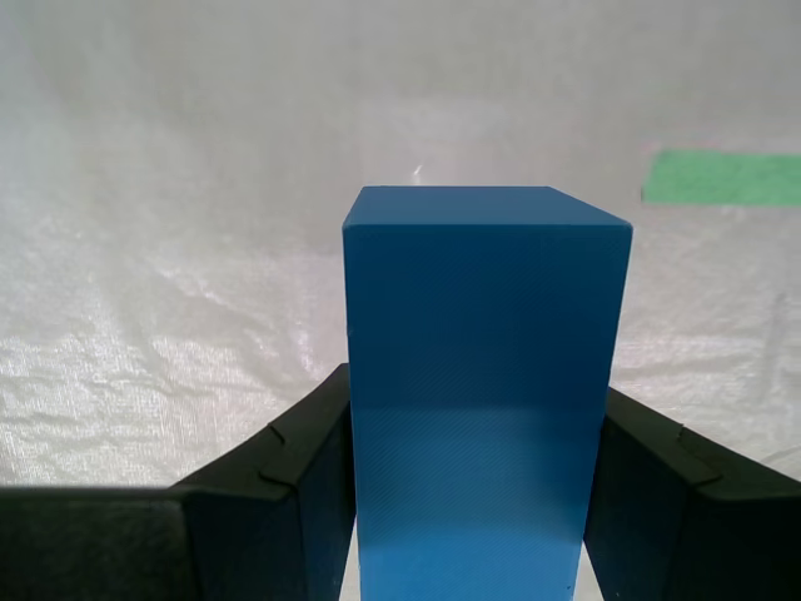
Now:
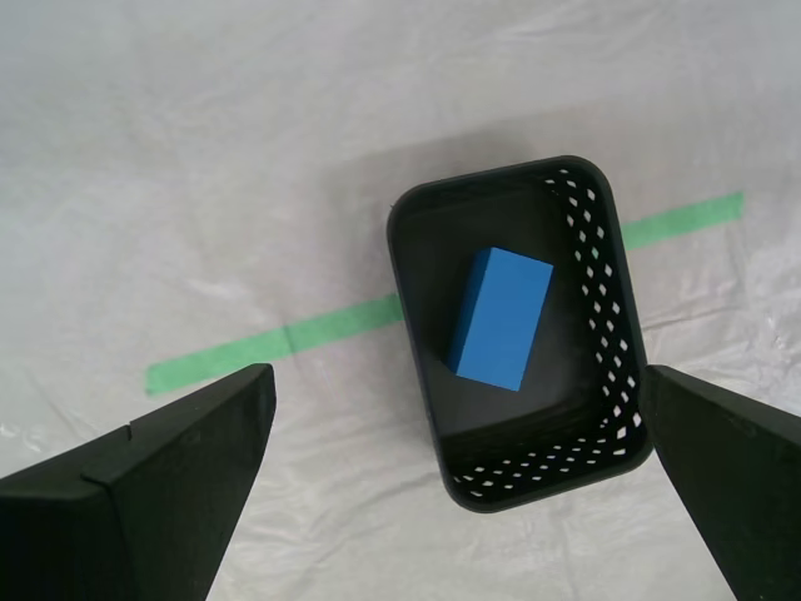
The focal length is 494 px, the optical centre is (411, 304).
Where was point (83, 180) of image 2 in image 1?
out of view
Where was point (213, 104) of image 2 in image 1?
out of view
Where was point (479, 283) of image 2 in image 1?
out of view
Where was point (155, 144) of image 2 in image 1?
out of view
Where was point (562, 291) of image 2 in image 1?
out of view
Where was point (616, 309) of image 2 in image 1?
out of view
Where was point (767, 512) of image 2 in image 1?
on the gripper
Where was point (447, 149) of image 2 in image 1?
out of view
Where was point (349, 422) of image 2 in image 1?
out of view
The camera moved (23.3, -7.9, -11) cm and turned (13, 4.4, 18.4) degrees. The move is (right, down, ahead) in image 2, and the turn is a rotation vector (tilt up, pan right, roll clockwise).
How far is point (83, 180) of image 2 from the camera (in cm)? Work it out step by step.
Match in image 1: out of view, so can't triangulate
Depth ≈ 30.3 cm
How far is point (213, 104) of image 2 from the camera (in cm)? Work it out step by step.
Match in image 1: out of view, so can't triangulate
Depth ≈ 31.1 cm
